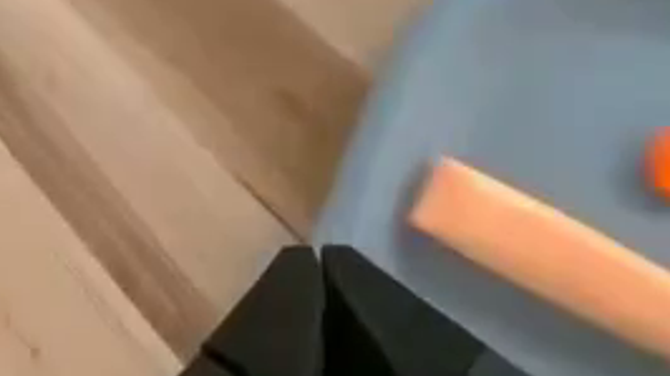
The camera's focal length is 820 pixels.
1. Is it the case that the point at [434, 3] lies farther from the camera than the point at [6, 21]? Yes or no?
no
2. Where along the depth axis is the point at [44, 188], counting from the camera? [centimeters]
23.8
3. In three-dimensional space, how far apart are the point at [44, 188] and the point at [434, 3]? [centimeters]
12.5
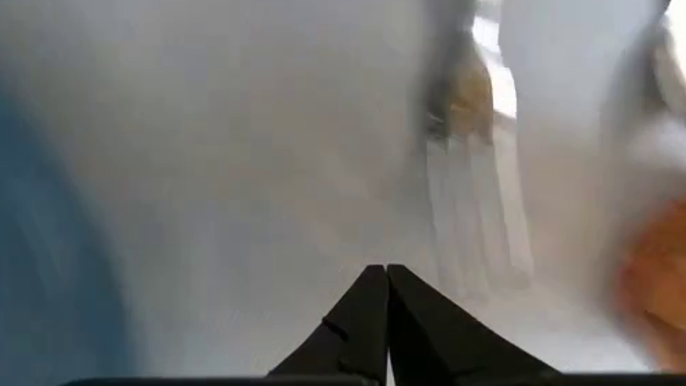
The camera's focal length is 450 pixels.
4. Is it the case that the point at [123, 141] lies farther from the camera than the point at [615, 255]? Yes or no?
no
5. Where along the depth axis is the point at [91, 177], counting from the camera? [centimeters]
10.9
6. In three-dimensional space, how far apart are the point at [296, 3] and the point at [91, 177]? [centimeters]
6.5
